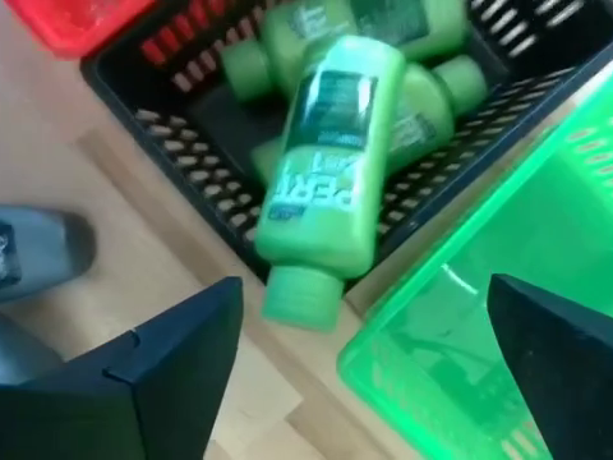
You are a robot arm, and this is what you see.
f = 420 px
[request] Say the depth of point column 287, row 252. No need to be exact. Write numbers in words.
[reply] five inches
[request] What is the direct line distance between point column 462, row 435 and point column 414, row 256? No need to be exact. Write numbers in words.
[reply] three inches
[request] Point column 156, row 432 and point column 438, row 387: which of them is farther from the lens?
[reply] point column 438, row 387
